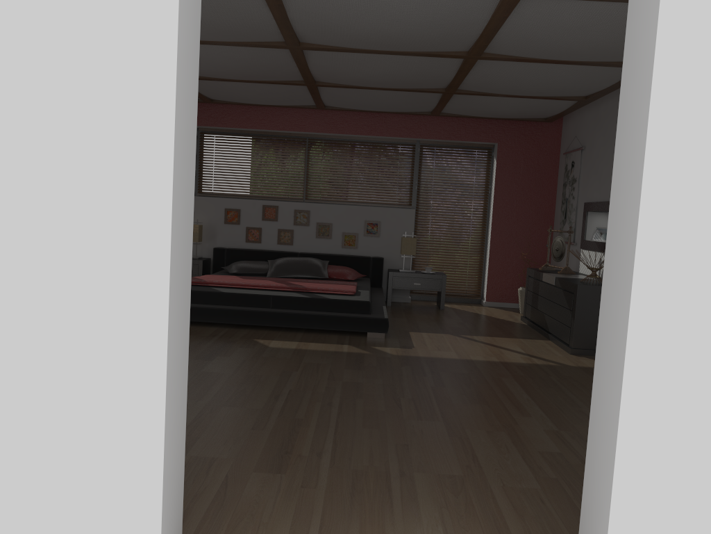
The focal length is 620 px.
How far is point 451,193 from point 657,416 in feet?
21.8

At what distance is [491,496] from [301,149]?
247 inches

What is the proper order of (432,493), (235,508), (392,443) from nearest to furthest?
(235,508) → (432,493) → (392,443)

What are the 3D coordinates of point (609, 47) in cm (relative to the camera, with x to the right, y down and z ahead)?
(172, -149, 418)

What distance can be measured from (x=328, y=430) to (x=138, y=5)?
220cm

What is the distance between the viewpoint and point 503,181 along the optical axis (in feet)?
25.9

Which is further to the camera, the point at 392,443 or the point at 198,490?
the point at 392,443

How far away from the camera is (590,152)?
6.76 metres

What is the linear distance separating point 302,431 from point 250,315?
2.56 metres

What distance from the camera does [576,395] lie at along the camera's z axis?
4025 mm

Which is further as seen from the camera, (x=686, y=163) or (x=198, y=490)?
(x=198, y=490)

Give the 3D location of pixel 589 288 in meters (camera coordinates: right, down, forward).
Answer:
(2.01, 0.19, 5.29)

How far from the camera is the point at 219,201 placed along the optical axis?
311 inches

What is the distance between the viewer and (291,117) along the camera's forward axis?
7879 mm

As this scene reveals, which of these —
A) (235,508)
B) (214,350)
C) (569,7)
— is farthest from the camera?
(214,350)

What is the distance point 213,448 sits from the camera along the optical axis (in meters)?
2.80

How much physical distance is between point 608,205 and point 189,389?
447 centimetres

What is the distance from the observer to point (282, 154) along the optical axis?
8.10m

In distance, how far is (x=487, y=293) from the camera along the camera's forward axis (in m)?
8.02

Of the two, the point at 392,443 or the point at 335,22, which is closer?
the point at 392,443

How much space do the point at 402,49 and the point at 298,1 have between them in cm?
116

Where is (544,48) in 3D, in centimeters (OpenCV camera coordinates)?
(133, -154, 435)

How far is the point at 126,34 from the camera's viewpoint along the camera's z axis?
156 cm
